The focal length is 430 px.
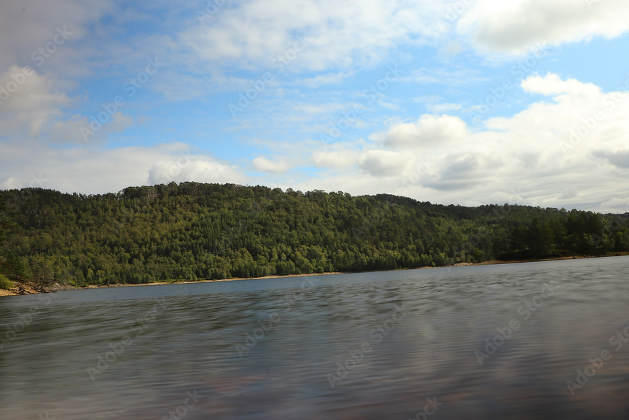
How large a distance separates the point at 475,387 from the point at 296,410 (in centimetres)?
533

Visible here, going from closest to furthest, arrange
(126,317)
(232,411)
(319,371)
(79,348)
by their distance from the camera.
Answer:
1. (232,411)
2. (319,371)
3. (79,348)
4. (126,317)

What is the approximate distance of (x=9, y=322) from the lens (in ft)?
145

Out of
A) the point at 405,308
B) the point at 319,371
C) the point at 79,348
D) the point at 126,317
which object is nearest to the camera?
the point at 319,371

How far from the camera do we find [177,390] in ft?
48.1

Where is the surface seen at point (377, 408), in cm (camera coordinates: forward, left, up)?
(1121, -167, -526)

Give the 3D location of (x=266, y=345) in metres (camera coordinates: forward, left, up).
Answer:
(22.95, 2.59, -7.36)

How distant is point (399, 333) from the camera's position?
23.8 m

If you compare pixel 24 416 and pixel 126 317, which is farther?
pixel 126 317

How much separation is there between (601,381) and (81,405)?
15816 millimetres

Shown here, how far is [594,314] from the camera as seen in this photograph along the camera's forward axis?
25.6 metres

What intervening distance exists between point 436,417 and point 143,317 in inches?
1706

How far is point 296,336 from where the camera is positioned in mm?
25411

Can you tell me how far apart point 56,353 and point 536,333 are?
26.1 m

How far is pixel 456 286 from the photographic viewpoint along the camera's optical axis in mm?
65174

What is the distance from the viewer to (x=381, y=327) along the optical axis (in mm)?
26282

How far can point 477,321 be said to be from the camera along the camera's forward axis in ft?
85.2

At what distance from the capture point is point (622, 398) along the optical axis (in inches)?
422

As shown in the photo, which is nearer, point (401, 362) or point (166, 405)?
point (166, 405)

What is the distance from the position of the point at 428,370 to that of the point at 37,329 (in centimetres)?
3733

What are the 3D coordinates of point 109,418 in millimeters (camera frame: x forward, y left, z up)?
(11912, 5802, -5905)

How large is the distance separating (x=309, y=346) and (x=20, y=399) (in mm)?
12297

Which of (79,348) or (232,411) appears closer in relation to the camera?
(232,411)
